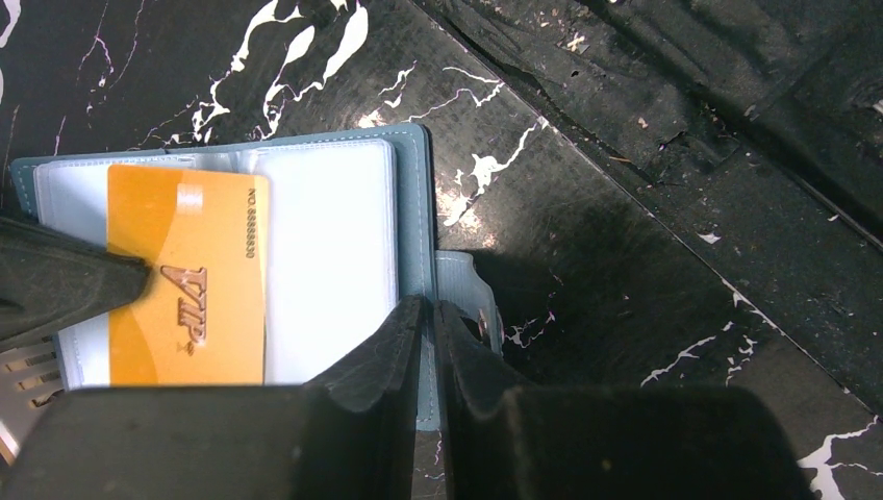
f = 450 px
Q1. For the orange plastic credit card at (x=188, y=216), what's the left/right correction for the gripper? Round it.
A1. Left 8cm.

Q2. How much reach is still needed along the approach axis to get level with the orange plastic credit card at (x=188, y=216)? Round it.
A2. Roughly 3cm.

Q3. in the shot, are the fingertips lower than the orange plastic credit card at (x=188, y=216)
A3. Yes.

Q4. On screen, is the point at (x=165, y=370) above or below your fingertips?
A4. Below.

